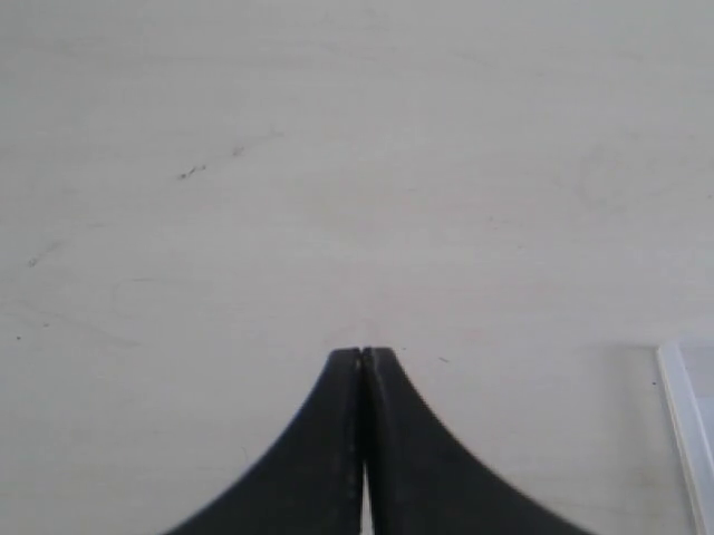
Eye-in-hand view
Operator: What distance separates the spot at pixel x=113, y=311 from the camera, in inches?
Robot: ~9.5in
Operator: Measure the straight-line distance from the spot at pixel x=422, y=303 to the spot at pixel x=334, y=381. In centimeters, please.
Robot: ~15.5cm
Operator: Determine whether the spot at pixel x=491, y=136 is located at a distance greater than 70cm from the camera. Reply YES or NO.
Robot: NO
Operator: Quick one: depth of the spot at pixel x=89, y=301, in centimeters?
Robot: ~24.3cm
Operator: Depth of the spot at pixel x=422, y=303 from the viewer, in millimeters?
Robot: ~250mm
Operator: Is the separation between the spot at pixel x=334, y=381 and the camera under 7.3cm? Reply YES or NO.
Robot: NO
